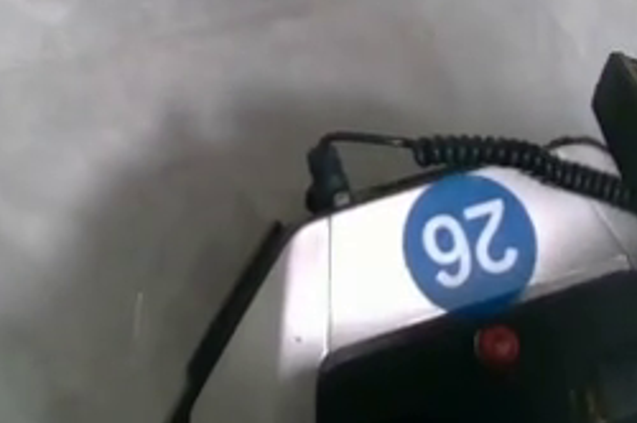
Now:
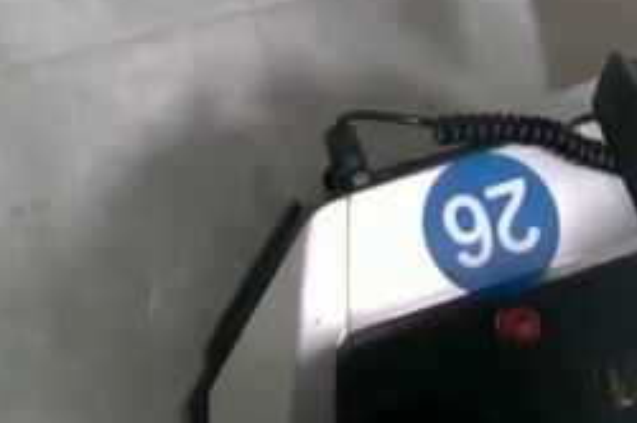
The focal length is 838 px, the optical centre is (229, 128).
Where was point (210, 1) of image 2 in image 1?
out of view
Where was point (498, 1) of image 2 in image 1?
out of view
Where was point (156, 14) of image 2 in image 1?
out of view
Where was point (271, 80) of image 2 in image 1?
[402, 53]
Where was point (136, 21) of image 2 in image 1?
out of view
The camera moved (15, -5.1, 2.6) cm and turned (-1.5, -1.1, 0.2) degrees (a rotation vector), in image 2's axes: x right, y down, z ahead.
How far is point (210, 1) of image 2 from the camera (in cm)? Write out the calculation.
Match in image 1: out of view, so can't triangulate
Depth by eye ≈ 80.9 cm
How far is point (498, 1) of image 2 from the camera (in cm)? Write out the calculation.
Match in image 1: out of view, so can't triangulate
Depth by eye ≈ 85.5 cm
